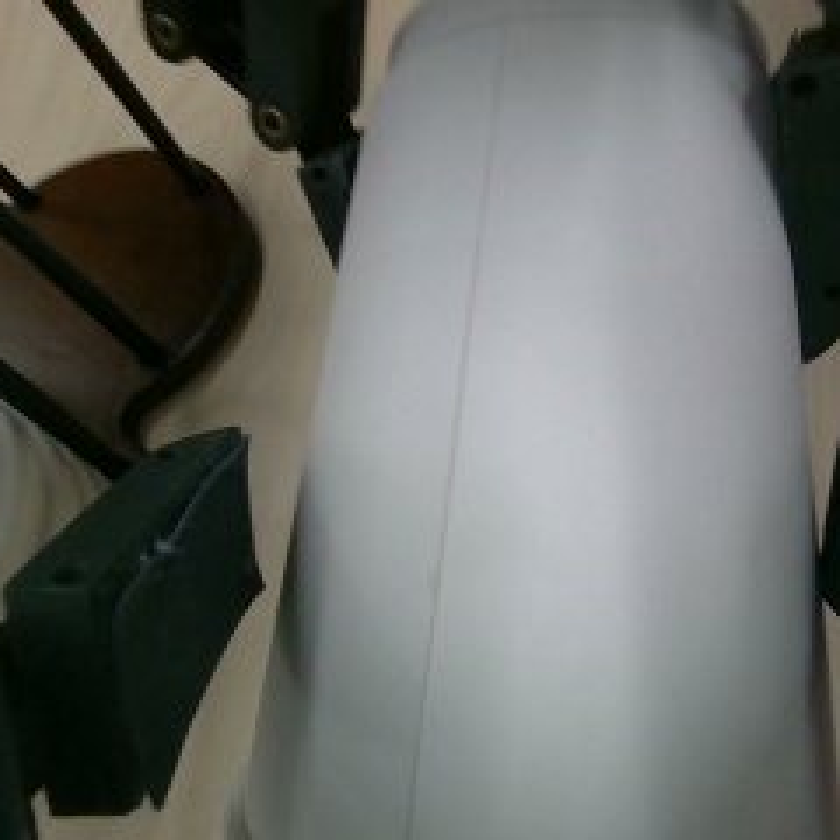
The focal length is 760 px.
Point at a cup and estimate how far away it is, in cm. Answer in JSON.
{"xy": [561, 435], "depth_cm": 7.4}
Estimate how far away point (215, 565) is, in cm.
8.3
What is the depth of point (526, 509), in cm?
7.2
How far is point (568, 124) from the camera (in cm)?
7.5
